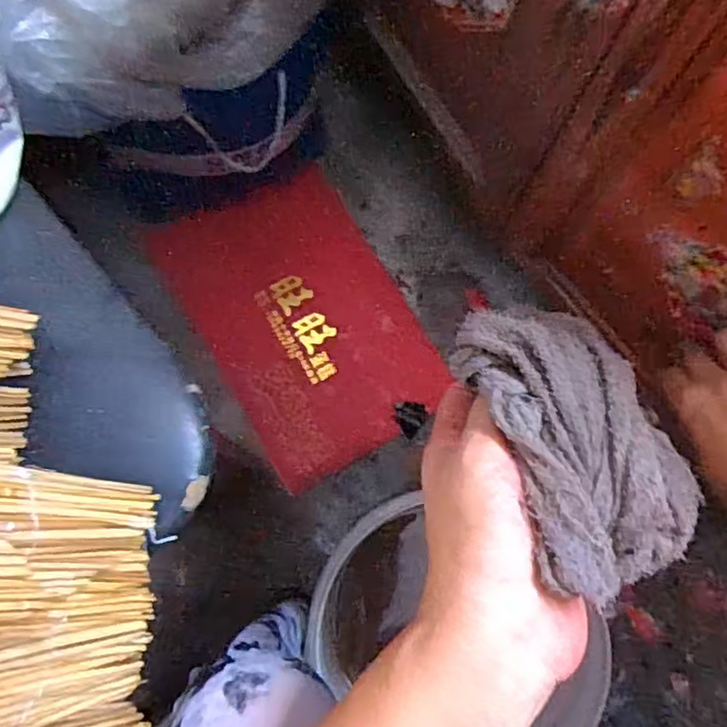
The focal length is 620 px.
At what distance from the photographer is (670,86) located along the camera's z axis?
397 millimetres

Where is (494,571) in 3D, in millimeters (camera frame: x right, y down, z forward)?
(47, 75, 226)

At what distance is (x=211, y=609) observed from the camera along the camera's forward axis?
675 mm

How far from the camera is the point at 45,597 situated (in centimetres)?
29.5

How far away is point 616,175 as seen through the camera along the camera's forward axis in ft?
1.604

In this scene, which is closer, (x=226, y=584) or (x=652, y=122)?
(x=652, y=122)

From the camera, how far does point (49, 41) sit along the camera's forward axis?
44.5 centimetres

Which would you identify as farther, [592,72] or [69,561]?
[592,72]

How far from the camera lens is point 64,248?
42.9 centimetres

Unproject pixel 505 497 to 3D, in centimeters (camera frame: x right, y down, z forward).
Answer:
(5.4, 5.1, 23.6)

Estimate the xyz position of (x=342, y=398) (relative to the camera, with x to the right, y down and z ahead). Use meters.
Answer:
(-0.028, 0.047, 0.832)

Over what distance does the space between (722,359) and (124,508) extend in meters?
0.426

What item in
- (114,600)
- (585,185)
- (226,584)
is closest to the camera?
(114,600)

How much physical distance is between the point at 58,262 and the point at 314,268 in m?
0.446

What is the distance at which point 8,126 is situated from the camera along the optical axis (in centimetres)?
40.0

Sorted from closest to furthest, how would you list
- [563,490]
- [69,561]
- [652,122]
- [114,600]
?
[563,490] < [69,561] < [114,600] < [652,122]

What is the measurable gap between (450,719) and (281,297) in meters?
0.657

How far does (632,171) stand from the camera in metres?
0.470

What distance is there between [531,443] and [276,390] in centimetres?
60.8

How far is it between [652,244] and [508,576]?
377 mm

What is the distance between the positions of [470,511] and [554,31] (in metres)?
0.386

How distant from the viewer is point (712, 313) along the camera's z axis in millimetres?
490

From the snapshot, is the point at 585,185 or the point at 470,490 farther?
the point at 585,185
